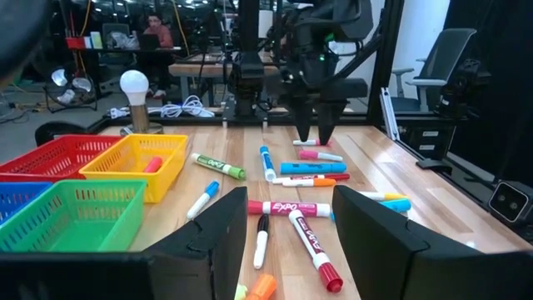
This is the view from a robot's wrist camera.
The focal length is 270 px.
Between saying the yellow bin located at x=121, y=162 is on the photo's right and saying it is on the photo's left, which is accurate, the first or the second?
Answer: the second
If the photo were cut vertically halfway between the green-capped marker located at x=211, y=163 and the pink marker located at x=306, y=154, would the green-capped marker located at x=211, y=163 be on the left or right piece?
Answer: left
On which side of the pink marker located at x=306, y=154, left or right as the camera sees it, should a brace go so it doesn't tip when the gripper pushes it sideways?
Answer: right
